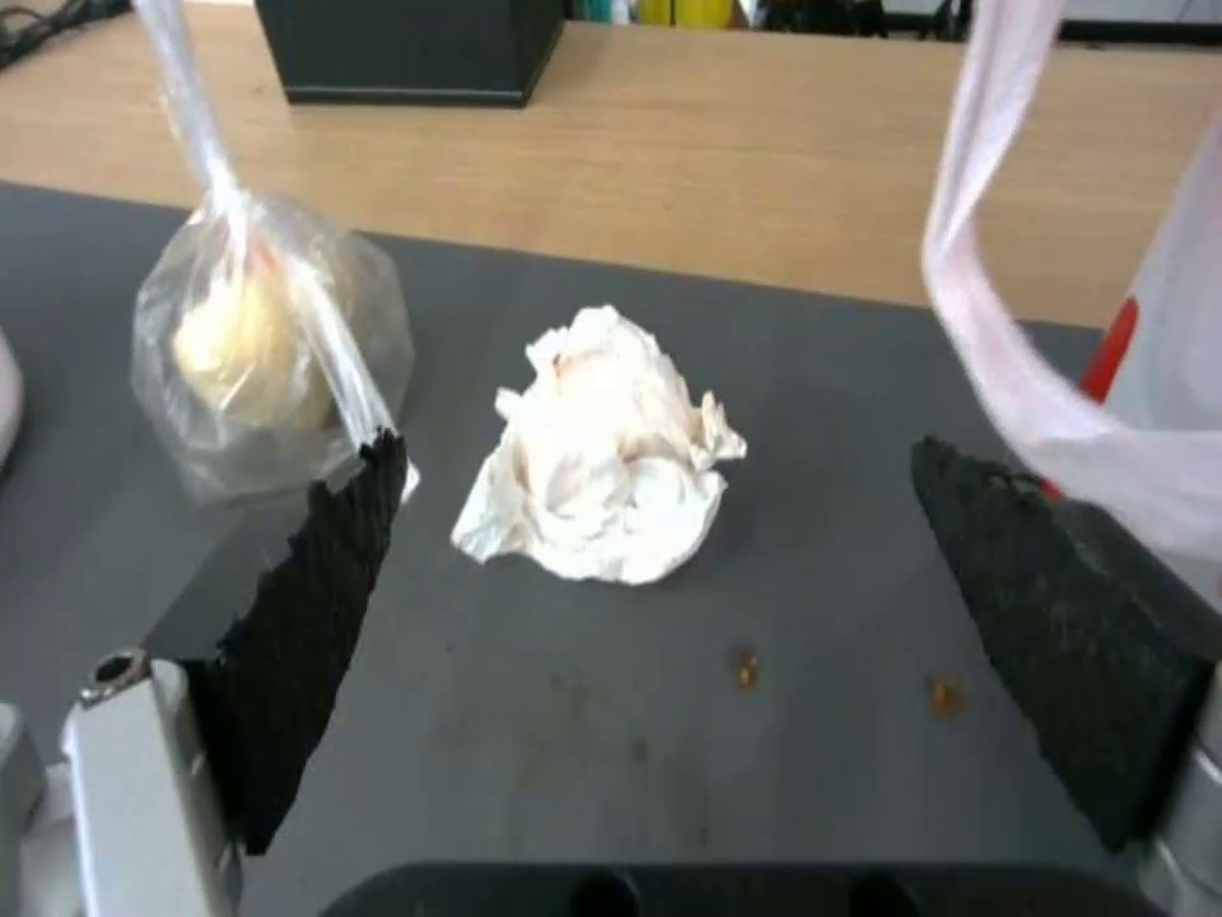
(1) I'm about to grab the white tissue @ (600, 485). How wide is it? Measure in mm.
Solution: About 106 millimetres
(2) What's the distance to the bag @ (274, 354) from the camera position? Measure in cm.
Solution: About 24.6 centimetres
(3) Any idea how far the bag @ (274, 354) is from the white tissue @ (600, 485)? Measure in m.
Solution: About 0.137 metres
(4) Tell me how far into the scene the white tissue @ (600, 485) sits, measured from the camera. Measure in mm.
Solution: About 245 millimetres
